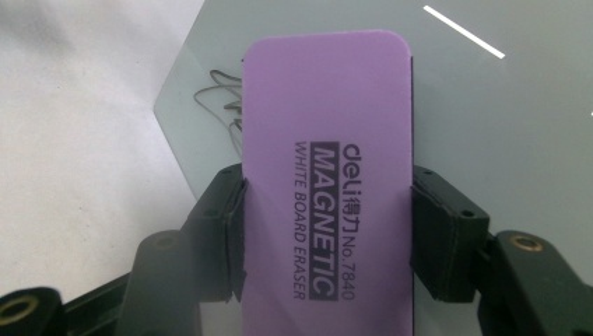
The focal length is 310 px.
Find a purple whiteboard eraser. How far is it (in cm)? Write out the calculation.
Position in the image: (327, 80)
Edges: (248, 183), (410, 183)
Size in pixels = 410 - 248 = 162 px
Real size: about 4.5 cm
Distance = focal length * real size / size in pixels = 310 * 4.5 / 162 = 8.6 cm
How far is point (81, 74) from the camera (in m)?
0.222
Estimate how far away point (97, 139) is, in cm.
19.1
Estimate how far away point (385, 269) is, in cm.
8.2
